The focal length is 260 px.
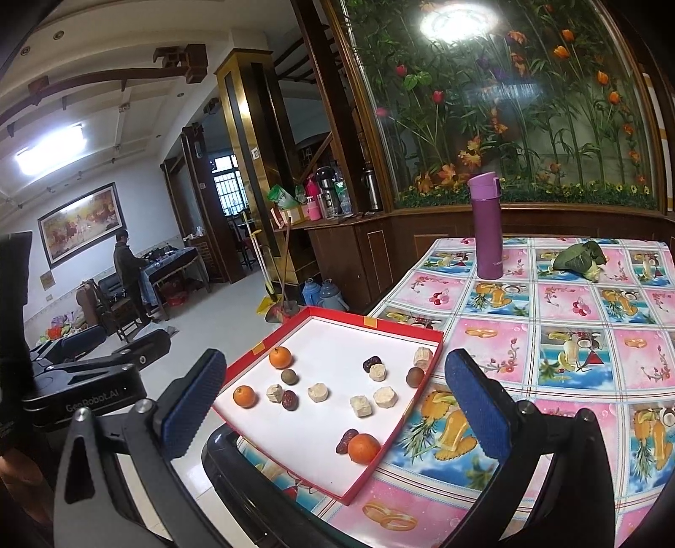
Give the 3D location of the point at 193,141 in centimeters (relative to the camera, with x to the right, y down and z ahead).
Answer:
(-205.6, -199.5, 300.0)

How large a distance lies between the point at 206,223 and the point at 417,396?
3.885 metres

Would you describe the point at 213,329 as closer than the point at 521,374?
No

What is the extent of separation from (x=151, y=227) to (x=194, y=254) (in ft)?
5.289

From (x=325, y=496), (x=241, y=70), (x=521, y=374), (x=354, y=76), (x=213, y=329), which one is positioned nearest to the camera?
(x=325, y=496)

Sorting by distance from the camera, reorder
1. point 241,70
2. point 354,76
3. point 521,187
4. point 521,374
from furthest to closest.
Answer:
point 241,70 > point 354,76 > point 521,187 > point 521,374

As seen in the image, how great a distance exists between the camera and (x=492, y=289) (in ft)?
1.506

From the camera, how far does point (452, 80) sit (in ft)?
3.272

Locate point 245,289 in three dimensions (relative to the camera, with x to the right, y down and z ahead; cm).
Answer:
(-119.3, 15.2, 334.4)

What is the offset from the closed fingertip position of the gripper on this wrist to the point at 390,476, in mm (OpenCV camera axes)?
(54, 160, 69)

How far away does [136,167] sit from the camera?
357.4 centimetres

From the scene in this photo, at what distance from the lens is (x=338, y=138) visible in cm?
155.2

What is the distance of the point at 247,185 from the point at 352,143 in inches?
45.63

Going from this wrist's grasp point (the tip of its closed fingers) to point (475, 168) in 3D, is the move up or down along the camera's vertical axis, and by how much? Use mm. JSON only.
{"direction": "up", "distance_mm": 631}

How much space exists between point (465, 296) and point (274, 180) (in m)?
2.028

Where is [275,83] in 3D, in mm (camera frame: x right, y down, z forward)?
(-566, -1881, 1942)

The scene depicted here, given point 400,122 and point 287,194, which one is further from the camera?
point 287,194

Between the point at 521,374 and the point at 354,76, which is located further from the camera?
the point at 354,76

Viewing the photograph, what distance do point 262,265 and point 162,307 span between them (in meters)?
1.780

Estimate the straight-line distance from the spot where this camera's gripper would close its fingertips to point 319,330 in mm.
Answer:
343

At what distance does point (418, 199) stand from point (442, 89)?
701mm

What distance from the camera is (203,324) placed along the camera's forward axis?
2.612 metres

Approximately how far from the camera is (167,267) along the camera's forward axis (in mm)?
3059

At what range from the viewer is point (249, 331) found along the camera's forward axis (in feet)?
7.275

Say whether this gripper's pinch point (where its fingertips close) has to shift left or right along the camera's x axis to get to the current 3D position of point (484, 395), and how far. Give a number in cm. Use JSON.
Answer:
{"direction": "right", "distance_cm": 5.1}

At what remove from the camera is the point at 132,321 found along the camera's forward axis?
2.926 meters

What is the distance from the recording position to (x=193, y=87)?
229.3cm
